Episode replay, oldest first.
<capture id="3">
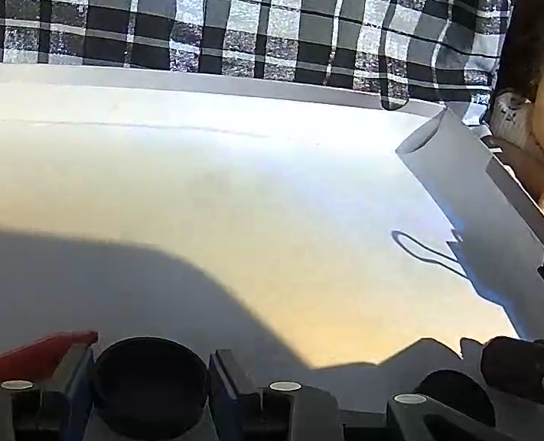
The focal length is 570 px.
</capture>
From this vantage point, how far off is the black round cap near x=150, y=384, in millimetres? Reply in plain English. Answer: That's 162 millimeters.
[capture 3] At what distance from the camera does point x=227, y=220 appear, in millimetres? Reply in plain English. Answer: The depth is 245 millimeters.
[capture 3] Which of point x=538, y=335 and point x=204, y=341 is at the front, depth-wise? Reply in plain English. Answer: Pretty sure it's point x=204, y=341.
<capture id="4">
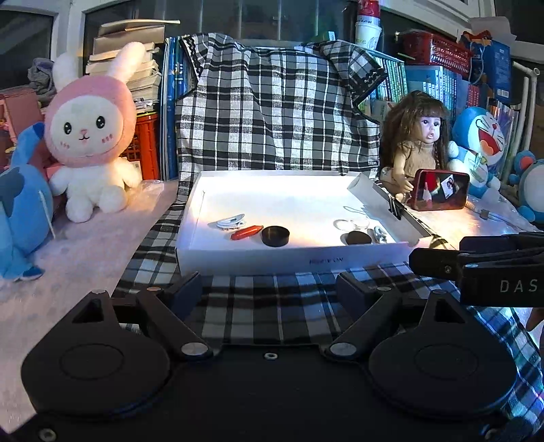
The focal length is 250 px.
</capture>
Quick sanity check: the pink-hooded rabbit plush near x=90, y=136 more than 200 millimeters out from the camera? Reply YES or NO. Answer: YES
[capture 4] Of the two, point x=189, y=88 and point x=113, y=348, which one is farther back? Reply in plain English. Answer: Point x=189, y=88 sits farther back.
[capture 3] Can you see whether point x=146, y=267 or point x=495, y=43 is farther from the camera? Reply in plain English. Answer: I think point x=495, y=43.
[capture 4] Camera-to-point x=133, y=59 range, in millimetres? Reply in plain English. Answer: 321 millimeters.
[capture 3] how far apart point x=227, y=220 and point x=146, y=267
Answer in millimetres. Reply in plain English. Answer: Somewhere around 47 millimeters.
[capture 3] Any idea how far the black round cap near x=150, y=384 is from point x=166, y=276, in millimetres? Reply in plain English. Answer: About 57 millimeters.
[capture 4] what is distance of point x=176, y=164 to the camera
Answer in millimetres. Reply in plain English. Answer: I'd estimate 491 millimeters.
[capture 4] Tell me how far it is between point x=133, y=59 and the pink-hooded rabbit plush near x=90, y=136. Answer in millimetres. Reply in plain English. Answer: approx 151 millimeters
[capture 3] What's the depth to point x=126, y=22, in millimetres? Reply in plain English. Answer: Roughly 263 millimeters.
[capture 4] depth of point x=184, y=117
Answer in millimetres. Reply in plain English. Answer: Close to 408 millimeters.
